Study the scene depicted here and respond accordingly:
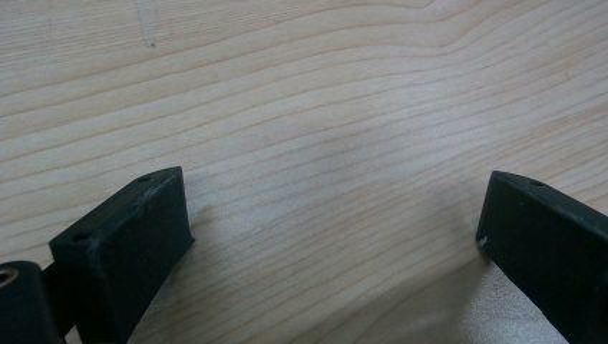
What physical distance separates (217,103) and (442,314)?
104 mm

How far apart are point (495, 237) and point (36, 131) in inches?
6.17

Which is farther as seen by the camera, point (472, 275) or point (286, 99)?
point (286, 99)

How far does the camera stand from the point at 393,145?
11.2 cm

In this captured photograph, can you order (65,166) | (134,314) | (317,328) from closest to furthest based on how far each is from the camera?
(134,314) < (317,328) < (65,166)

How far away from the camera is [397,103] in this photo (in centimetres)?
12.0

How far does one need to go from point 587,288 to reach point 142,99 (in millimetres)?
141

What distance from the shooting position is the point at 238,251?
9.6 cm

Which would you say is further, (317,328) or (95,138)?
(95,138)

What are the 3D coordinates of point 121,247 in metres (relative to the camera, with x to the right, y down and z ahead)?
(-0.037, 0.015, 0.062)

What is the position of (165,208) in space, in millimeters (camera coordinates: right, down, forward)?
(-34, 9, 76)

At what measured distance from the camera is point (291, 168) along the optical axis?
0.355 feet

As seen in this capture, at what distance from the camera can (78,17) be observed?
139 millimetres

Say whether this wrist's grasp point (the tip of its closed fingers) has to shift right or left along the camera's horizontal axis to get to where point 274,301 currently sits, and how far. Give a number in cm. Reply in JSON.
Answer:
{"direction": "left", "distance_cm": 1.8}

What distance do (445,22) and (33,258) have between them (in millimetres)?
180

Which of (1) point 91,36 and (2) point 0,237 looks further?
(1) point 91,36

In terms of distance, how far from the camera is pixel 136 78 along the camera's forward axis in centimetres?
12.5

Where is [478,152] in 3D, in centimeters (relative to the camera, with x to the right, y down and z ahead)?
(6.3, -0.7, 11.2)

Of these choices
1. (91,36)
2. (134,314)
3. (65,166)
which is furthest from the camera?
(91,36)

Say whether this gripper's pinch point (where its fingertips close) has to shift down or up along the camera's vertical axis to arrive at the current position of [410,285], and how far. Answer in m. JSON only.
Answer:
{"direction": "down", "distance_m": 0.026}

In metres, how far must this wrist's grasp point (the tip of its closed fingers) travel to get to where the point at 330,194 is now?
0.009

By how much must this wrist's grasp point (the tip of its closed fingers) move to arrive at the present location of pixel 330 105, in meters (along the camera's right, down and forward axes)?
(0.001, -0.033, 0.006)

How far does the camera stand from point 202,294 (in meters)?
0.091

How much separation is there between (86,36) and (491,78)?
0.172 meters

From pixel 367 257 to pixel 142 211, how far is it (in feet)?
0.210

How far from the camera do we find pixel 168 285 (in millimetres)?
92

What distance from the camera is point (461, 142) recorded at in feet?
0.371
